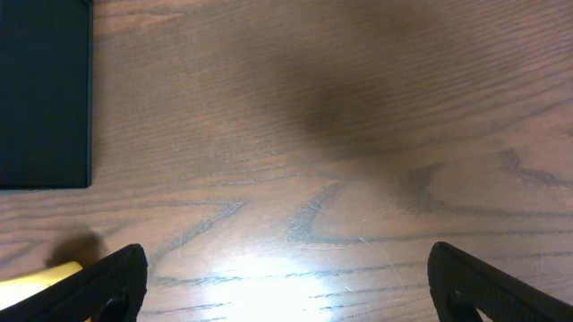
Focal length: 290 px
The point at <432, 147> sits 9.2 inches from the camera.
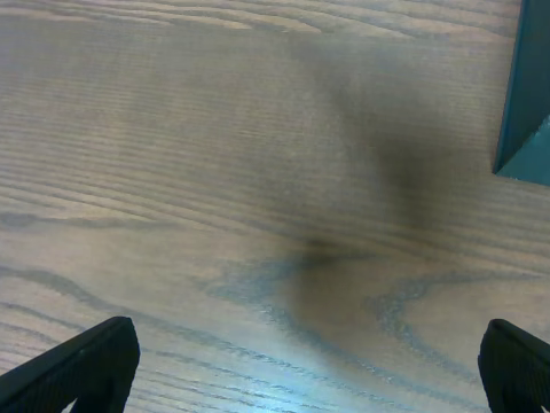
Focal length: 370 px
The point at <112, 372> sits 3.6 inches from the camera.
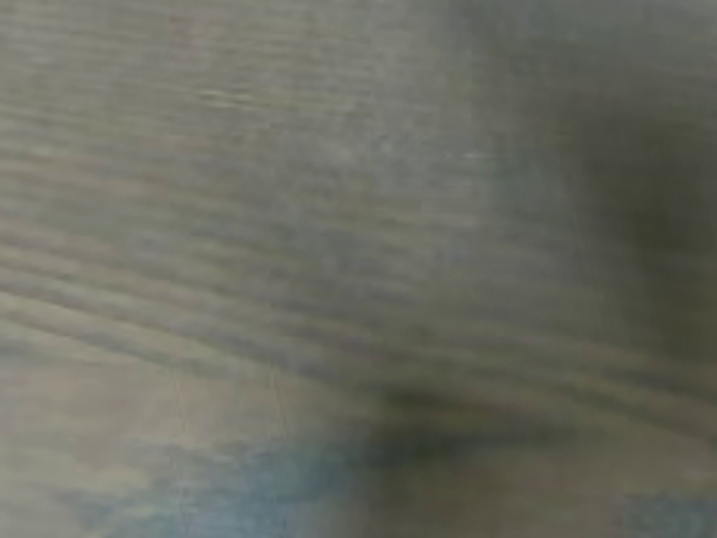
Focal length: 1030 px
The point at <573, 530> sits 9.4 inches from the camera.
